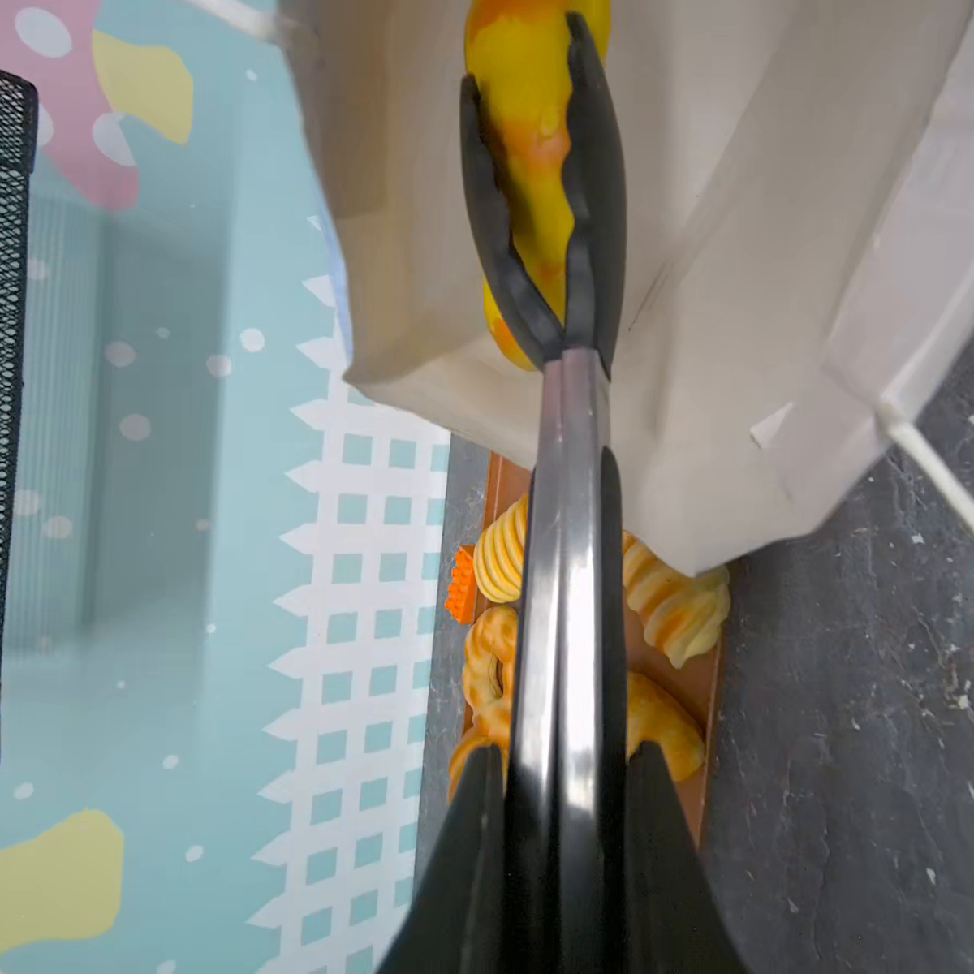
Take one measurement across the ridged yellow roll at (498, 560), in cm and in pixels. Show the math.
Actual size ≈ 7.2 cm
Edges: (495, 601), (503, 512)
Size in pixels = sqrt((503 - 495)^2 + (601 - 512)^2) = 89 px
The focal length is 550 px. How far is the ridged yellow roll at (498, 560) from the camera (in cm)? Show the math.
Distance from the camera = focal length * actual size / size in pixels = 550 * 7.2 / 89 = 44.5 cm
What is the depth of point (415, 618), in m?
0.638
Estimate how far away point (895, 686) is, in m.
0.248
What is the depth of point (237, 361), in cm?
51.6
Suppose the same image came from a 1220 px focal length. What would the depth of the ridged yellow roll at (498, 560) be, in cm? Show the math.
Distance from the camera = focal length * actual size / size in pixels = 1220 * 7.2 / 89 = 98.7 cm
